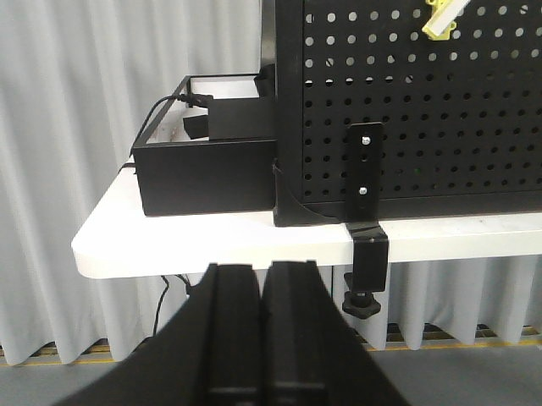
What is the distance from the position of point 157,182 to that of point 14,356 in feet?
4.111

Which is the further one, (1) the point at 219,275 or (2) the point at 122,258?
(2) the point at 122,258

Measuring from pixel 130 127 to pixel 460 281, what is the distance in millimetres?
1055

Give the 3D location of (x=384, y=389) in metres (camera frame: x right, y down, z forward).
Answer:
(0.019, 0.032, 0.066)

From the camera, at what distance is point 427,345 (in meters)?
1.354

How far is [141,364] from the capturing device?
0.228ft

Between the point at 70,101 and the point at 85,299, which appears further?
the point at 85,299

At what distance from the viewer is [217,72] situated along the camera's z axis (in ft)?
3.474

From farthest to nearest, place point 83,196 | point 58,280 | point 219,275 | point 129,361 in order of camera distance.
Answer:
1. point 58,280
2. point 83,196
3. point 219,275
4. point 129,361

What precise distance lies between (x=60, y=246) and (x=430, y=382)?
1154 mm

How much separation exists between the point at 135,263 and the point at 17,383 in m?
1.234

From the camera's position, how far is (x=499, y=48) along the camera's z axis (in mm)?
327

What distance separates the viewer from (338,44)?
0.321 meters

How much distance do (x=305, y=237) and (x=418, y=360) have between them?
3.810 ft

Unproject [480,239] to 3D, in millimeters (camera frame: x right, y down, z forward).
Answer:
(193, 49, 371)

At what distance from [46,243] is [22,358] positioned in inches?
17.00

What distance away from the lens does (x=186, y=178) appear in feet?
1.292

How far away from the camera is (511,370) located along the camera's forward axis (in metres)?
1.270

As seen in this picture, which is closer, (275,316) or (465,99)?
(275,316)

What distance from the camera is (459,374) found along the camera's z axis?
4.149 feet

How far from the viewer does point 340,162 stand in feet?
1.178

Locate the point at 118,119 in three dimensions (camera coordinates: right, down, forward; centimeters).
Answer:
(-37.1, -16.9, 108.8)

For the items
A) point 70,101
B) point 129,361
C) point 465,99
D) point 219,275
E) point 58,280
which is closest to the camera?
point 129,361
